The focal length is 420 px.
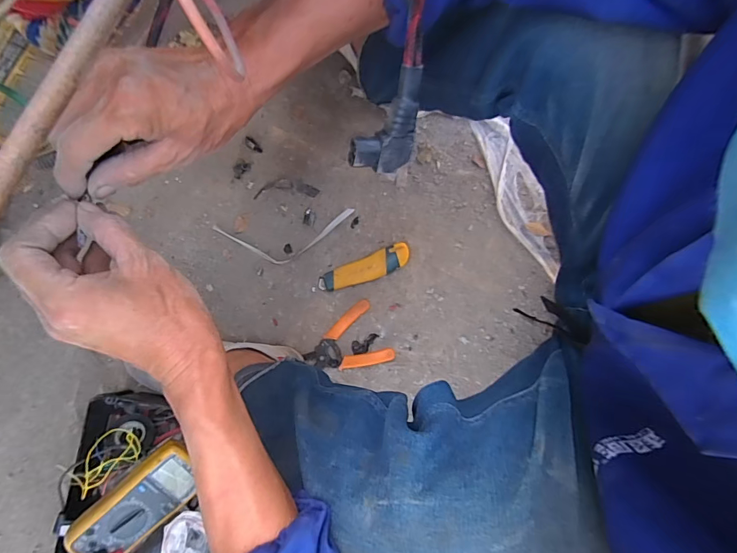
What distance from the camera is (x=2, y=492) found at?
0.654 meters

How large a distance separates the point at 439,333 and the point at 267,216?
349 millimetres

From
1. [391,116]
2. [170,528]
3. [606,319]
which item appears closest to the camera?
[606,319]

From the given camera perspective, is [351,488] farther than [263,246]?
No

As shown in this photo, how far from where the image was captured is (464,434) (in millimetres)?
312

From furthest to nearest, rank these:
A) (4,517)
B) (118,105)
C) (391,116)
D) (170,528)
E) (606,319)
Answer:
1. (4,517)
2. (170,528)
3. (391,116)
4. (606,319)
5. (118,105)

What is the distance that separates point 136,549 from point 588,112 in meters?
0.740

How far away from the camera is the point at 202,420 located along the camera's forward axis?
0.261m

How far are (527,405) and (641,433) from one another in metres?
0.089

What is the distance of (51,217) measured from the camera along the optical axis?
0.252 meters

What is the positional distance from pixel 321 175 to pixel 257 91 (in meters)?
0.441

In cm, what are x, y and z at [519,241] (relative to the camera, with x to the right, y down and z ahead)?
(24.7, -5.7, 70.0)

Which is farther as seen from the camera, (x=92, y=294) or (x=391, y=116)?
(x=391, y=116)

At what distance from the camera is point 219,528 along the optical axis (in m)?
0.254

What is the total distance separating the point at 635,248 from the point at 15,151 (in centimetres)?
32.5

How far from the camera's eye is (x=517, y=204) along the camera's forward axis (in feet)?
2.311

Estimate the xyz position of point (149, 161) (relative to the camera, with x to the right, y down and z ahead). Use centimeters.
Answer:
(-14.9, -7.8, 27.6)

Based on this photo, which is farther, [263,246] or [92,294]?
[263,246]

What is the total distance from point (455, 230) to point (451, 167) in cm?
11.0

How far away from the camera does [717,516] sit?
0.627ft

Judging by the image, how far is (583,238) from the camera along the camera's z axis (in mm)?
455

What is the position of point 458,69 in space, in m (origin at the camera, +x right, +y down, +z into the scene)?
(0.090, -0.210, 0.429)

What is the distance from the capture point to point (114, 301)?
0.243 meters
